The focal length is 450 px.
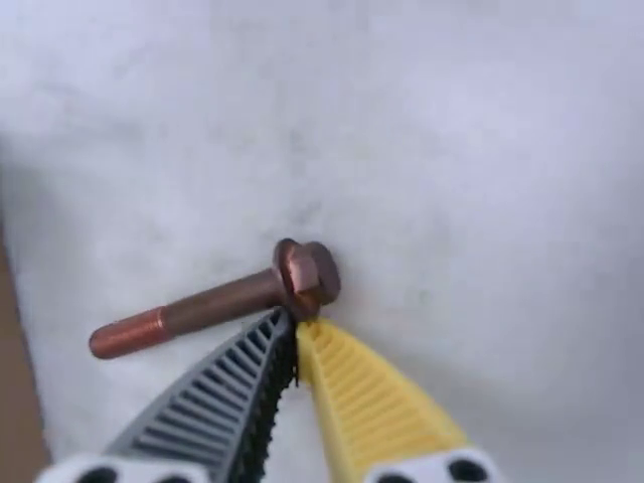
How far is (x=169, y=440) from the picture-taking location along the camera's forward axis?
0.081m

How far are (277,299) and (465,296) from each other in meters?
0.051

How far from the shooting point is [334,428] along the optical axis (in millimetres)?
89

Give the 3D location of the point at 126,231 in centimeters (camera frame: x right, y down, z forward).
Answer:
(-5.6, -0.3, 12.9)

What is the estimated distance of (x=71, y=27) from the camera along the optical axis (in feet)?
0.372

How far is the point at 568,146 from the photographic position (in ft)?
0.354

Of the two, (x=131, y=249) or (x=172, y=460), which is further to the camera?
(x=131, y=249)

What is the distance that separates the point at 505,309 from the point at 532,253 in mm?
17

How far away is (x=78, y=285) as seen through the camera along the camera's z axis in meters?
0.136

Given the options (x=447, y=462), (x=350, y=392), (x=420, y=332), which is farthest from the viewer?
(x=420, y=332)

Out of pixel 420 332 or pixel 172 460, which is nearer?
pixel 172 460

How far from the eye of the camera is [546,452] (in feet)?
0.444

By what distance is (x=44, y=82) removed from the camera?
11.8 centimetres

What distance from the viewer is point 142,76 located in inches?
4.53

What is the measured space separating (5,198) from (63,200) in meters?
0.018

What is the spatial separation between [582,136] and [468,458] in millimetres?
77

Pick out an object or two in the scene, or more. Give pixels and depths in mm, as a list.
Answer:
- copper bolt (216,303): 127 mm

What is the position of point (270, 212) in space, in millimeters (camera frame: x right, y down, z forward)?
(-14, -8, 122)
